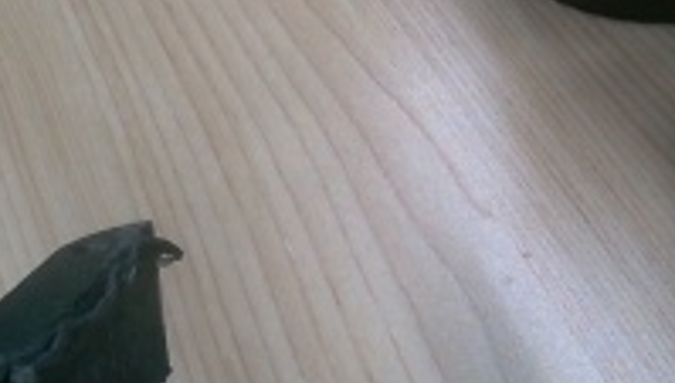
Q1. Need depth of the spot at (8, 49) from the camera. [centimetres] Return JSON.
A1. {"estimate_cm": 23.6}

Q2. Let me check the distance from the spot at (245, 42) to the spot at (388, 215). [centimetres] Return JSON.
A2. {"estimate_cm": 7.3}

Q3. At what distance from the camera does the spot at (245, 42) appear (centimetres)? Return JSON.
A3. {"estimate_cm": 22.1}

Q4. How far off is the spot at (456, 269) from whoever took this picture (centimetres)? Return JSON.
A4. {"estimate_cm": 17.7}

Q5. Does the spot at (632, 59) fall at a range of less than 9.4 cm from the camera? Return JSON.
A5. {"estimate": false}

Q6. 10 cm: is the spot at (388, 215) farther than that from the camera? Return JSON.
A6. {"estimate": true}

